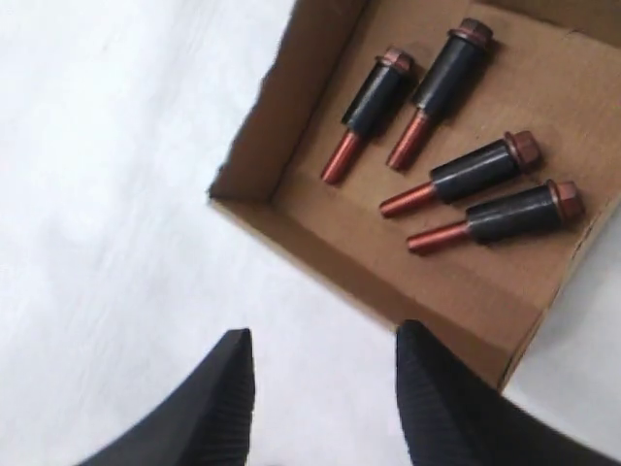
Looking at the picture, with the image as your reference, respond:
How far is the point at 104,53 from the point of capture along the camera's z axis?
33.6 cm

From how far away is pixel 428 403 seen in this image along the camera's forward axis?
83 millimetres

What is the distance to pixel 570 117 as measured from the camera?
0.20 meters

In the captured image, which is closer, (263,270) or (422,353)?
(422,353)

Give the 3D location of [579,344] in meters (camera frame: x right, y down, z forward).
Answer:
(0.110, 0.055, 0.202)

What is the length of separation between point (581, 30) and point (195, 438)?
0.21 metres

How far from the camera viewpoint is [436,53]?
0.23 metres

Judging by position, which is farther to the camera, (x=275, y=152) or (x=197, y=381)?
(x=275, y=152)

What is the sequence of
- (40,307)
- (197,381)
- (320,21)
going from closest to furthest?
(197,381)
(320,21)
(40,307)

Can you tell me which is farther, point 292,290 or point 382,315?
point 292,290

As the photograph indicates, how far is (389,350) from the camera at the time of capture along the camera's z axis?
101mm

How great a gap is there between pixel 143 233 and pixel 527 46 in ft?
0.81

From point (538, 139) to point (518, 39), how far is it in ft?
0.15

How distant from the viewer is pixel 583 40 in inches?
7.95

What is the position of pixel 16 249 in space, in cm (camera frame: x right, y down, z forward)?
(-23.4, 2.8, 37.6)

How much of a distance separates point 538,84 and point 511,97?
0.01 metres

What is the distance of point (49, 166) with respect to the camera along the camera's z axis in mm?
360

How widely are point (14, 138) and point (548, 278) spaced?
0.39m

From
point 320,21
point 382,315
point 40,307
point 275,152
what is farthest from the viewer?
point 40,307

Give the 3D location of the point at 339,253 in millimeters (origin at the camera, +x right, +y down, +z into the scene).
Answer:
(12, 21, 248)

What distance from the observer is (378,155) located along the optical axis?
24.2cm

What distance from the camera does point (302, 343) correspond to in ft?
0.85

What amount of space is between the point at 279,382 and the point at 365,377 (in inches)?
2.01
